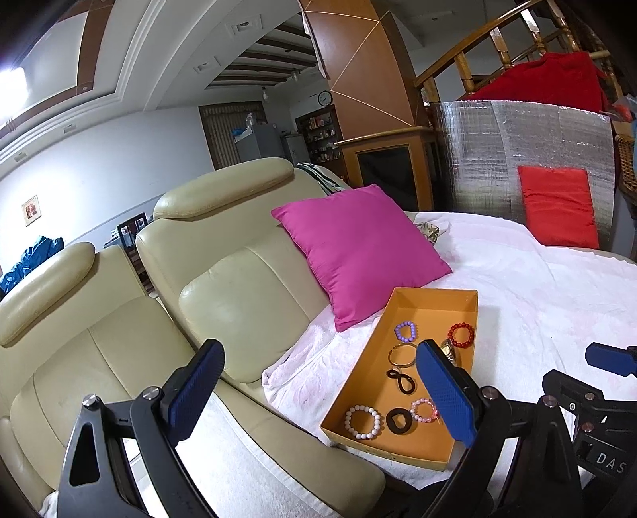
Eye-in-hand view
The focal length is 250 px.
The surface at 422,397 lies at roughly 35.8 centimeters from the camera.
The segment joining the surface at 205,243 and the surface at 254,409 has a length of 45.3 centimeters.
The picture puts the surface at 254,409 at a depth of 46.1 centimeters.
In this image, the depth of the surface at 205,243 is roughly 63.1 centimeters.
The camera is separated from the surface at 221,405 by 46.2 centimeters.
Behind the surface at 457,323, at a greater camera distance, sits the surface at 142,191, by 250.3 centimeters.
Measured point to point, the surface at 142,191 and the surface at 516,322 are 434.0 centimeters apart.
